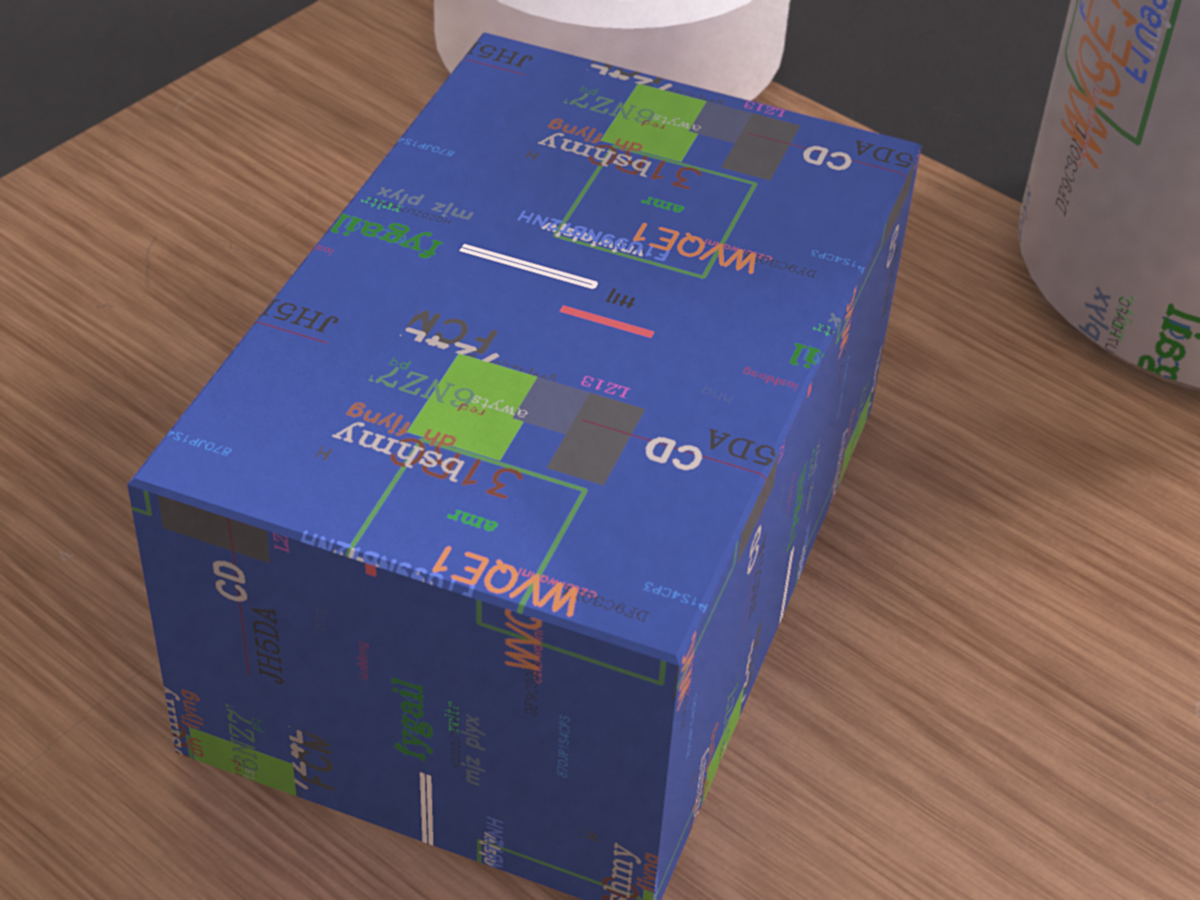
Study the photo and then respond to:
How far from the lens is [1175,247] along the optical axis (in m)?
0.359

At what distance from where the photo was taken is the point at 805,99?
1.466 feet

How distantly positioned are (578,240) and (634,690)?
0.268ft

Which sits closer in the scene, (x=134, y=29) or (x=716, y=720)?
(x=716, y=720)

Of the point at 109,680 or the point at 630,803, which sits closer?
the point at 630,803

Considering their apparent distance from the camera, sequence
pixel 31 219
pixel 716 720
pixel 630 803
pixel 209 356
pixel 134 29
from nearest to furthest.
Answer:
pixel 630 803 < pixel 716 720 < pixel 209 356 < pixel 31 219 < pixel 134 29

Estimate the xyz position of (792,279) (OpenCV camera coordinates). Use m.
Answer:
(0.029, -0.026, 0.306)

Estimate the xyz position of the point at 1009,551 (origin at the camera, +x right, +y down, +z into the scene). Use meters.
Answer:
(0.072, 0.018, 0.352)

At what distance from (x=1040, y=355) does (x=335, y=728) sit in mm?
168

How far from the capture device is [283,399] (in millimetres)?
283

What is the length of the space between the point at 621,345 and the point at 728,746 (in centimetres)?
7.0

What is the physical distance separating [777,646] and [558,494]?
7.7cm

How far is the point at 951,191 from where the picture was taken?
1.395 ft

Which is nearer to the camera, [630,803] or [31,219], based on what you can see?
[630,803]

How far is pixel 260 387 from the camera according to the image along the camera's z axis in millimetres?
284

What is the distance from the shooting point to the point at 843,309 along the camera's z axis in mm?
302

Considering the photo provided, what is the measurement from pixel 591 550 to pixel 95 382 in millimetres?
145

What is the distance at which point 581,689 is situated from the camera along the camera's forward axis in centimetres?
26.4

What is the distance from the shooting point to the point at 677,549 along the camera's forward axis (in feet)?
0.871

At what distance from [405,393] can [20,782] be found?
0.089m

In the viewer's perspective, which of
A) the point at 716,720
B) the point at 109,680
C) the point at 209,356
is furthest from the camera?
the point at 209,356

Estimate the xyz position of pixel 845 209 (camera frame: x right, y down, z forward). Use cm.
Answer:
(3.9, -3.8, 31.9)

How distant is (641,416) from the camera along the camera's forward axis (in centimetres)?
28.3
